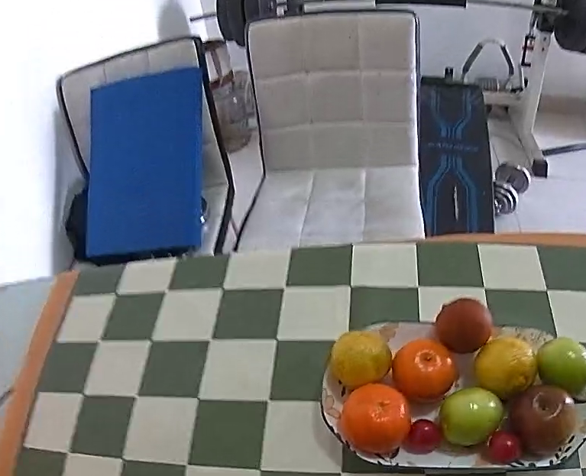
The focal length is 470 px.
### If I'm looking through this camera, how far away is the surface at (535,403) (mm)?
345 mm

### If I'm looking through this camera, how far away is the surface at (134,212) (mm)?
1049 mm

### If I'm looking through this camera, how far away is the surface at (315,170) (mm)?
1211 mm

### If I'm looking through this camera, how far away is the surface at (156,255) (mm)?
1064 mm

